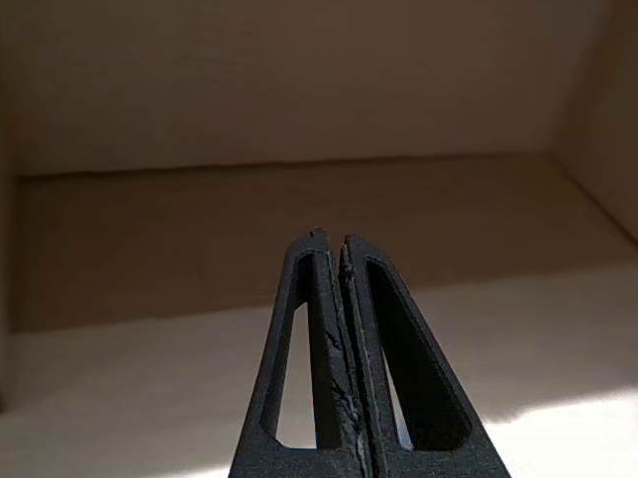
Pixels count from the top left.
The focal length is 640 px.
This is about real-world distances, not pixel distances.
Query: Distance, the point at [133, 117] to the point at [598, 280]? A rough figure will do.
Result: 93 cm
Query: How far is the point at [598, 280] from me, looking through this camera? A rough figure will do.
Result: 122 cm
Query: Can you tell me whether the point at [231, 234] or the point at [536, 39] is closer to the camera?
Result: the point at [231, 234]
Query: Checking: how far is the point at [141, 47] from my camera right now? A rough figure will do.
Result: 111 cm
Query: Depth to the point at [133, 117], please. A rough figure will do.
Result: 119 cm
Query: Distance of the point at [469, 255] from the lens? A rough figure will do.
Result: 122 cm
Query: Depth of the point at [59, 127] from the viewer? A rough figure will do.
Result: 115 cm
Query: I'd like to know the distance between the point at [59, 127] and the point at [469, 255]. A rough figure will do.
Result: 79 cm
